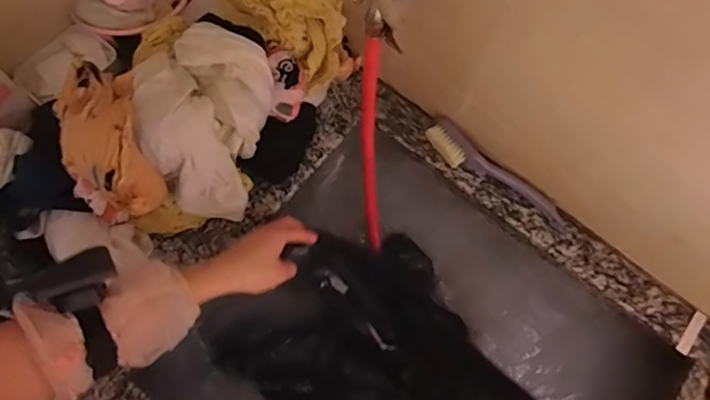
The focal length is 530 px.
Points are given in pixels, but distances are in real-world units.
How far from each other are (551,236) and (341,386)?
0.37 metres

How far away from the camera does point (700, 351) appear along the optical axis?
682 millimetres

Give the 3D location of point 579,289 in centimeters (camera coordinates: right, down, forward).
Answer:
(33.2, 13.3, 79.5)

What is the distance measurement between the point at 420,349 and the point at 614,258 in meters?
0.30

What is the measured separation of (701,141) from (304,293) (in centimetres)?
54.3

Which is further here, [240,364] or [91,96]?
[240,364]

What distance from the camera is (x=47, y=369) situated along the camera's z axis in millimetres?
432

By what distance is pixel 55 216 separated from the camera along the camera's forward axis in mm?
621

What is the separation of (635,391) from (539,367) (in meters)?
0.13

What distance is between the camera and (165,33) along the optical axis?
0.69 metres

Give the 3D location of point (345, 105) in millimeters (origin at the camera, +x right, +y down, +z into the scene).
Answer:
(-14, -138, 776)

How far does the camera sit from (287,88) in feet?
2.15

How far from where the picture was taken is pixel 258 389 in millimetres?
767

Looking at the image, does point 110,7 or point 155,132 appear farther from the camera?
point 110,7

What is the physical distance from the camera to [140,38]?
2.360 feet

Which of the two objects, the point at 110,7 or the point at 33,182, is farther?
the point at 110,7

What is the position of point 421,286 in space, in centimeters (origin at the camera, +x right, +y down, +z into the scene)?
(10.1, 13.3, 81.9)

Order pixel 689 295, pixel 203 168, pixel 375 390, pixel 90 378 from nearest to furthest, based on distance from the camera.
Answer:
pixel 90 378, pixel 203 168, pixel 689 295, pixel 375 390

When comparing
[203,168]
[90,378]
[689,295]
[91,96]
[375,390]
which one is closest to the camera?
[90,378]

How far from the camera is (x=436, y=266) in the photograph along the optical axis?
2.745 feet

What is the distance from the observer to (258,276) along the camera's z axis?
0.57 metres

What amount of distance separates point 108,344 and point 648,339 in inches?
27.30

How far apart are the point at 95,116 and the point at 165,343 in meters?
0.25
